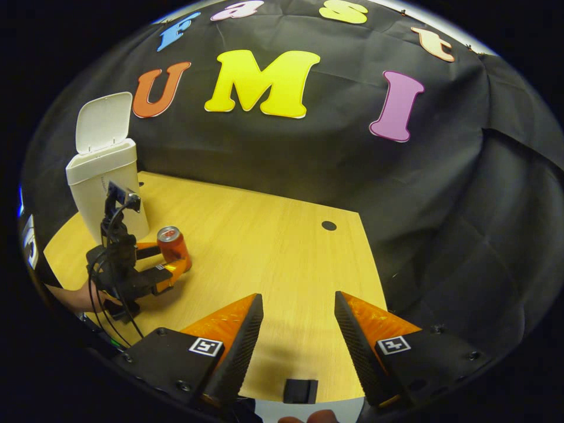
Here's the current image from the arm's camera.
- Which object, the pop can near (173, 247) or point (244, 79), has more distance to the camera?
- Point (244, 79)
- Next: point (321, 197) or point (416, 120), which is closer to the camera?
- Point (416, 120)
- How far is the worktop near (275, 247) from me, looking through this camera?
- 51.3 cm
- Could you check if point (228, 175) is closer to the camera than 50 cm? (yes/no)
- No
